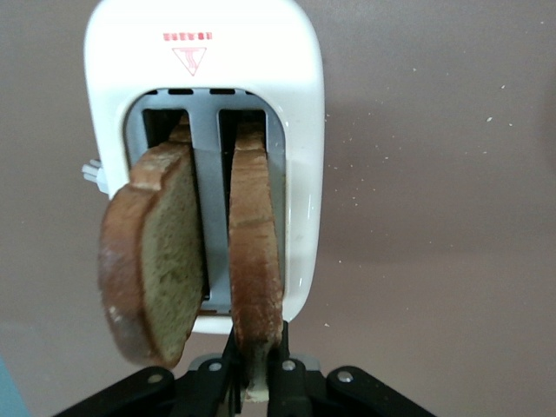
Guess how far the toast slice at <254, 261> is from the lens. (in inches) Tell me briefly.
The toast slice at <254, 261> has a depth from the camera of 4.6 inches.
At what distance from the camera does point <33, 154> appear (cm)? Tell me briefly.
Along the camera's viewing axis, point <33, 154> is 35.6 centimetres out.
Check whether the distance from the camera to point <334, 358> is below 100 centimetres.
yes
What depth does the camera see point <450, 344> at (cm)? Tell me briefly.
From the lens, point <450, 344> is about 45.0 centimetres away.
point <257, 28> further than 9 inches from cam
no
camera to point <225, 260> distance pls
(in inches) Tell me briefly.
The depth of point <225, 260> is 8.6 inches.
